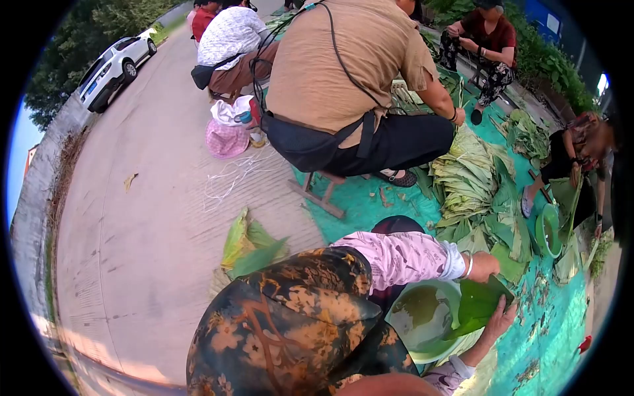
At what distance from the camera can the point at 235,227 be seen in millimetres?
895

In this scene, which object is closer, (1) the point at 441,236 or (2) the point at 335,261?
(2) the point at 335,261

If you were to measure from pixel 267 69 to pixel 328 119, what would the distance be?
0.33 metres

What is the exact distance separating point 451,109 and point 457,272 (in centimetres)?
60.3

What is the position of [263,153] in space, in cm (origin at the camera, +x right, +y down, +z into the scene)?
(-30.3, -24.2, 108.5)

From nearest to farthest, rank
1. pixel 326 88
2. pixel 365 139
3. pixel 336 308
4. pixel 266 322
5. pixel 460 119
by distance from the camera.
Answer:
pixel 266 322, pixel 336 308, pixel 326 88, pixel 365 139, pixel 460 119

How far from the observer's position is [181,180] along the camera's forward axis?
1116 millimetres

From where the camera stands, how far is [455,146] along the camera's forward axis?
0.79 m

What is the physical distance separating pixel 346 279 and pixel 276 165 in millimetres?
911

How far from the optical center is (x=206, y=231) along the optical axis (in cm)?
90.8

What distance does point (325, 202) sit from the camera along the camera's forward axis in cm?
87.4

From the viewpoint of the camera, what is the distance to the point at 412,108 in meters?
0.75

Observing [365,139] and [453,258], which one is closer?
[453,258]

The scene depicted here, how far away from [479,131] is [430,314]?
1280 millimetres

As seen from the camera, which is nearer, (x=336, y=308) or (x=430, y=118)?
(x=336, y=308)

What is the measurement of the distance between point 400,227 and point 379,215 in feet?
1.58

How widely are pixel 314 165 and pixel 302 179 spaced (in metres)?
0.40

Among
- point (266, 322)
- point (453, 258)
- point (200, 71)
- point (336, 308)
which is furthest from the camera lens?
point (200, 71)

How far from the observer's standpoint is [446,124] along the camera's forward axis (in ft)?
1.72

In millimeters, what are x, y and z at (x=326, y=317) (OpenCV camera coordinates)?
(6, 89, 131)

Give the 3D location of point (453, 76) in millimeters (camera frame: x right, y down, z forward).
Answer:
(1170, -1041, 1217)

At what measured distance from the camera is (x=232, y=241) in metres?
0.86

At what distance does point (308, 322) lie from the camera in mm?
122
